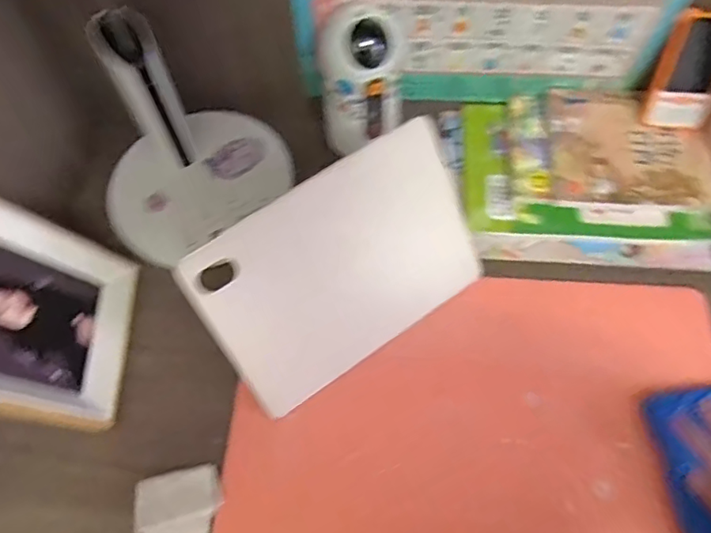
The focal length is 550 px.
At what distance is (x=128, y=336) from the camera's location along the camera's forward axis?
1.876 feet

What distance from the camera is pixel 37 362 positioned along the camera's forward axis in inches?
19.83

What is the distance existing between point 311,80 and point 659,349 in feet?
1.555

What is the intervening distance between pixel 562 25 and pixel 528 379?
1.208ft

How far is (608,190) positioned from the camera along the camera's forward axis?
1.949ft

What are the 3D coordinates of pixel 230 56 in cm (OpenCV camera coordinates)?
(-15.2, -25.5, 66.5)

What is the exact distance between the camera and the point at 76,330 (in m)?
0.546

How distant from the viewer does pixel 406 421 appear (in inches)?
22.20

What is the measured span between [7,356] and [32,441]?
95 mm

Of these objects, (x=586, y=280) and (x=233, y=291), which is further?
(x=586, y=280)

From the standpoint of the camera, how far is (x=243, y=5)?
0.605 metres

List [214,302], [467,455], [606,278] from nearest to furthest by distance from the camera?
[214,302], [467,455], [606,278]

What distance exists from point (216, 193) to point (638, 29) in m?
0.486

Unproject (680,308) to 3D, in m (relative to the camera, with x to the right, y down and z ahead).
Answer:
(0.333, 0.043, 0.582)

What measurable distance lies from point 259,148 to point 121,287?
22.8 cm

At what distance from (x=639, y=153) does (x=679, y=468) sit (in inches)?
12.97

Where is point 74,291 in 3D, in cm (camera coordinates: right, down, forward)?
(-28.6, 2.5, 55.3)

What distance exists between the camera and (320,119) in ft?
2.214

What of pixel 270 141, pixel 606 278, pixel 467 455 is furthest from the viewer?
pixel 270 141

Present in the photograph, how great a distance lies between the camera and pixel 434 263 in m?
0.562

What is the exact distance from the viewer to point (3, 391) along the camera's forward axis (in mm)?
462

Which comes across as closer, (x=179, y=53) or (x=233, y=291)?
(x=233, y=291)
